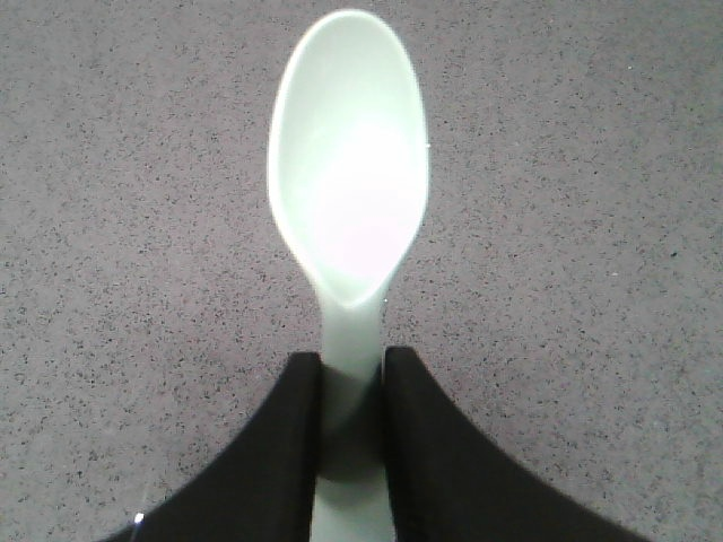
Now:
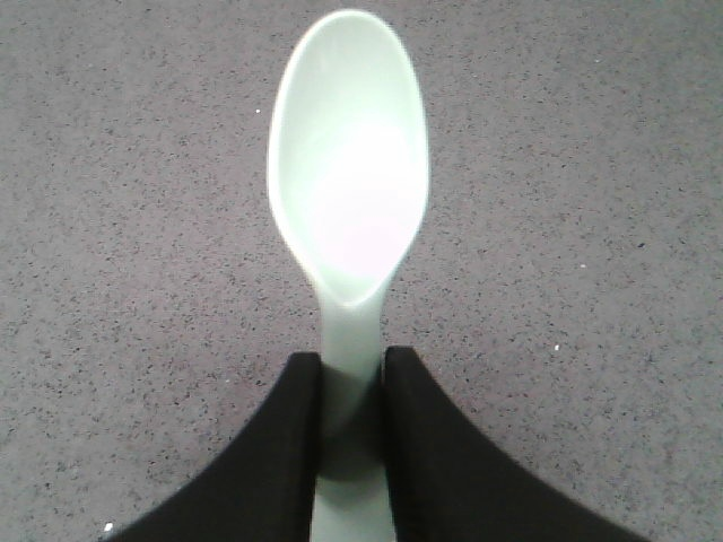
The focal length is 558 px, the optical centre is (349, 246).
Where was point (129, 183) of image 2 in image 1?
[161, 177]
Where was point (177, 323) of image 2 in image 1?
[209, 317]
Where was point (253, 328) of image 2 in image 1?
[283, 325]
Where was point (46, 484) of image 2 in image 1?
[78, 473]
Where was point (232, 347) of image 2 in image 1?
[262, 343]
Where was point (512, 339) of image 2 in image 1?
[543, 345]
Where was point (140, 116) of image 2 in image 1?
[173, 111]
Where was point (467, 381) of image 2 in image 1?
[497, 385]
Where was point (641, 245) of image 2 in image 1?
[673, 254]
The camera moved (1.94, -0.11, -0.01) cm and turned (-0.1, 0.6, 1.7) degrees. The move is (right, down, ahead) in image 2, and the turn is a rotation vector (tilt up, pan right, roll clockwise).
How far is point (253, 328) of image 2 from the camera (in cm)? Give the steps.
In image 1: (283, 325)
Lens distortion: small
Corrected for the turn = (283, 325) rotated by (0.1, -0.6, -1.7) degrees = (279, 326)
Disparity in x = 279 − 253 = 26 px
Pixels from centre = 279 − 349 = -70 px
Depth = (focal length × move right − pixels from centre × move ahead) / disparity = (558 × 1.94 − (-70) × (-0.01)) / 26 = (1082.52 − 0.7) / 26 = 1081.82 / 26 = 41.6 cm
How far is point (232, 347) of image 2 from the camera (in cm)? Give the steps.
In image 1: (262, 343)
Lens distortion: small
Corrected for the turn = (262, 343) rotated by (0.1, -0.6, -1.7) degrees = (259, 345)
Disparity in x = 259 − 232 = 27 px
Pixels from centre = 259 − 349 = -90 px
Depth = (focal length × move right − pixels from centre × move ahead) / disparity = (558 × 1.94 − (-90) × (-0.01)) / 27 = (1082.52 − 0.9) / 27 = 1081.62 / 27 = 40.1 cm
